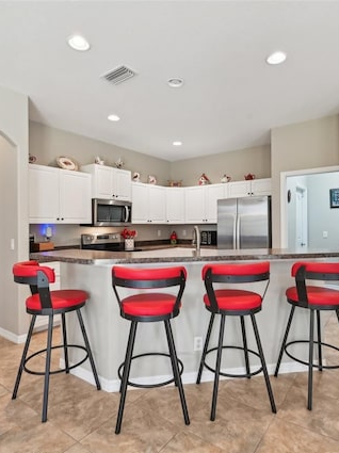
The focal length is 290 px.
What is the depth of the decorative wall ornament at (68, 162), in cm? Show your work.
Edges: (56, 161), (78, 165)
Actual span ~ 33.4 cm
Apparent span = sqrt((78 - 56)**2 + (165 - 161)**2) = 22 px
Depth = focal length * actual span / apparent span = 290 * 33.4 / 22 = 440.3 cm
